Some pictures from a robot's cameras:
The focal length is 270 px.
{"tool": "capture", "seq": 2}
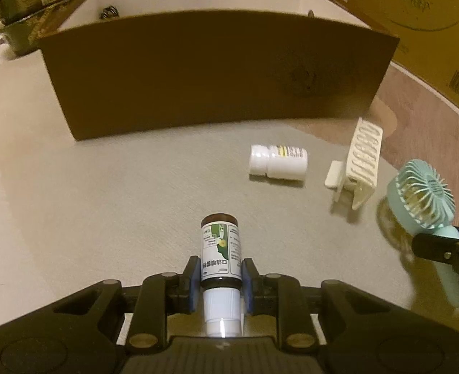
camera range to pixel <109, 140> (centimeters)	25
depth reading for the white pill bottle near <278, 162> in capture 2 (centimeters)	22
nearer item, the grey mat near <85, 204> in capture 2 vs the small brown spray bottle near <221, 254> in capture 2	small brown spray bottle
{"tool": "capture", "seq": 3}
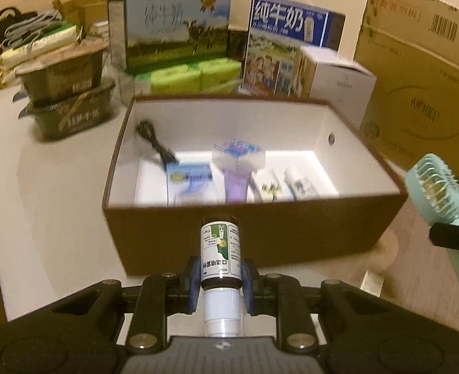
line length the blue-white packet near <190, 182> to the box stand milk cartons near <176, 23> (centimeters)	39
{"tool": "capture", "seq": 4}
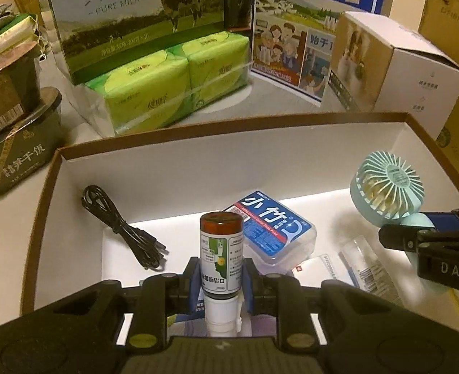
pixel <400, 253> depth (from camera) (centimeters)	26
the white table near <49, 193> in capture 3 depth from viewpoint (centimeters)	37
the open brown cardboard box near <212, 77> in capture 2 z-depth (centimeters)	22
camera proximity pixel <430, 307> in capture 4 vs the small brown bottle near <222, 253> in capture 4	small brown bottle near <222, 253> in capture 4
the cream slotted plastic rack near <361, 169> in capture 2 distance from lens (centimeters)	19
